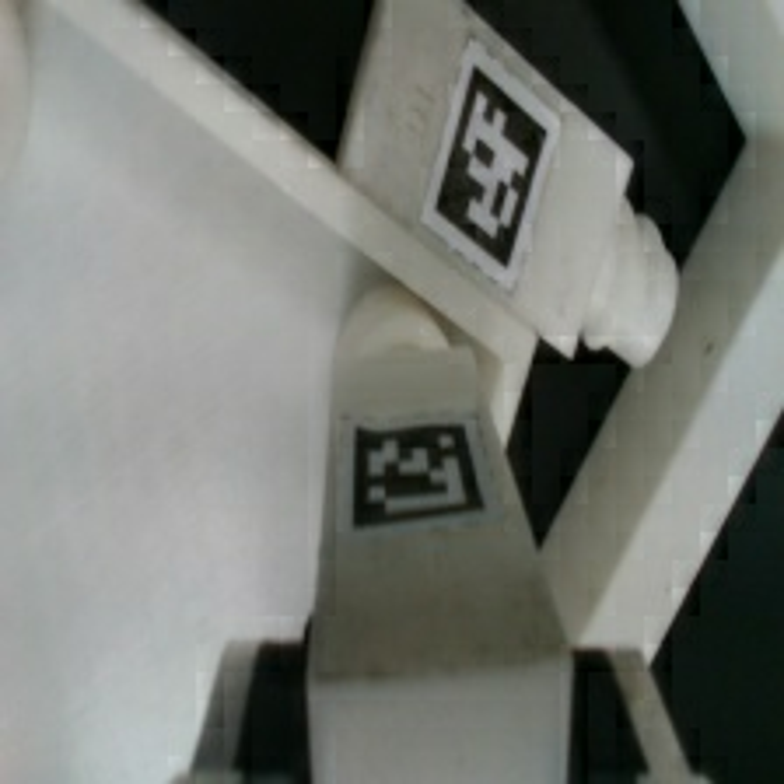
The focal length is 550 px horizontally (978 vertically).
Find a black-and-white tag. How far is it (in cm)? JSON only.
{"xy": [498, 141], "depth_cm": 13.2}
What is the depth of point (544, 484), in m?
0.176
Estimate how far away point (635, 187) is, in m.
0.164
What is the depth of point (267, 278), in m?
0.148
